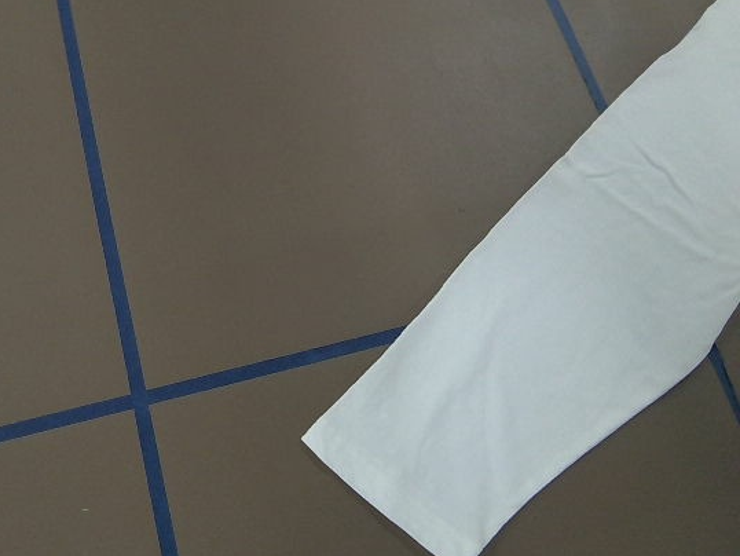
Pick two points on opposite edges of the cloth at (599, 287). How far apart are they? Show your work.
Actual size ≈ 16.8 cm
Edges: (515, 207), (688, 372)
Apparent size = sqrt((688 - 515)^2 + (372 - 207)^2) = 239 px
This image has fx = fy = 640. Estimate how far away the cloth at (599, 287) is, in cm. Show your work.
Depth = focal length * actual size / apparent size = 640 * 16.8 / 239 = 45.0 cm
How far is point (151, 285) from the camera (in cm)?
44.5
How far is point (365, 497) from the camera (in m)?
0.411
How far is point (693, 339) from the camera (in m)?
0.458
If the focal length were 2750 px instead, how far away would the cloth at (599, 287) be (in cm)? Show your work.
Depth = focal length * actual size / apparent size = 2750 * 16.8 / 239 = 193.3 cm
